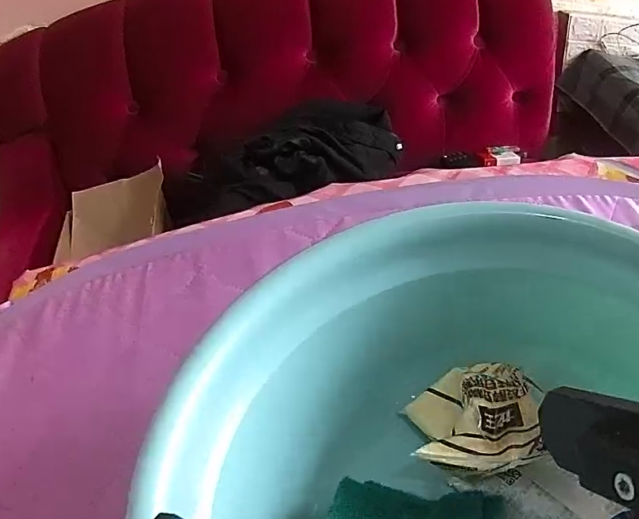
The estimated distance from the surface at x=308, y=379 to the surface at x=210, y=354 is 0.049 m.
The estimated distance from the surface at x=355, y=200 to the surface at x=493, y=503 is 0.249 m.
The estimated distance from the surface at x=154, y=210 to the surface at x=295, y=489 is 0.777 m.
